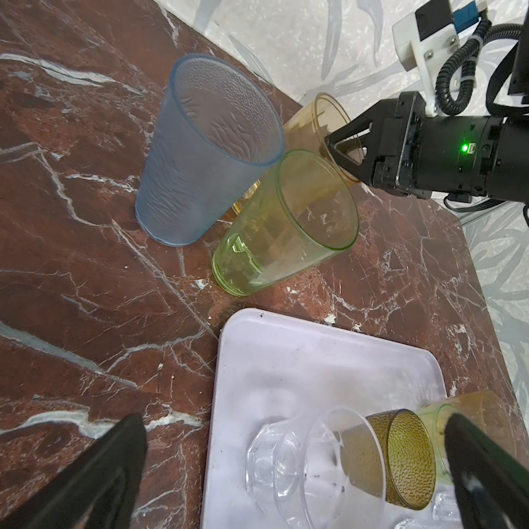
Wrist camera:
Question: Is the gripper going to be short of the tray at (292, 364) even after moving 10 centimetres in the direction it points?
Answer: yep

